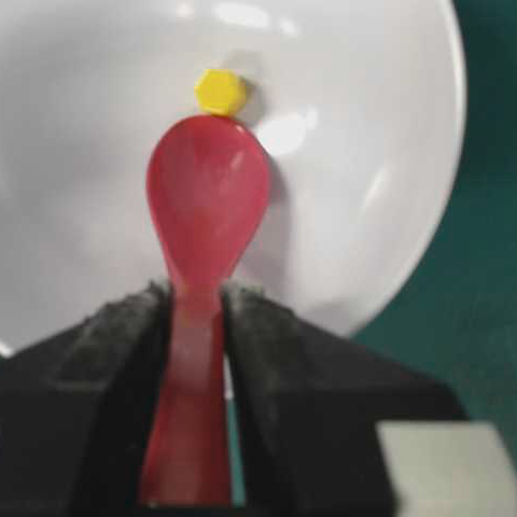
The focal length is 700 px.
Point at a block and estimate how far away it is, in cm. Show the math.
Location: (220, 93)
Edge pixels: (194, 88), (249, 96)
Apparent size = sqrt((249 - 194)^2 + (96 - 88)^2) = 56 px
Real size ≈ 1.8 cm
Distance = focal length * real size / apparent size = 700 * 1.8 / 56 = 22.5 cm
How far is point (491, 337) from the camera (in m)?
0.240
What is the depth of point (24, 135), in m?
0.226
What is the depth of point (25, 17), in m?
0.215
